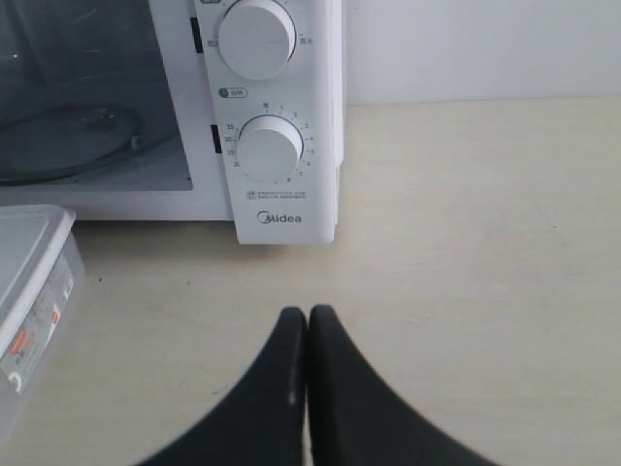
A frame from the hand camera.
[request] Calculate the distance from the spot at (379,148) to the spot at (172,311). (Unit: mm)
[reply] 311mm or so.
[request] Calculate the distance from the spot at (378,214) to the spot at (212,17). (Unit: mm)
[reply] 238mm or so.
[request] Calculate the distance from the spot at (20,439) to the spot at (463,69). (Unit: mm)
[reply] 597mm or so.
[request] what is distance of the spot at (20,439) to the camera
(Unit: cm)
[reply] Depth: 29.0cm.
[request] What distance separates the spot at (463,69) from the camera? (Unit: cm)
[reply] Depth: 62.5cm.
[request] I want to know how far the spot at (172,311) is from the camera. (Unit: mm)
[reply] 368mm from the camera.
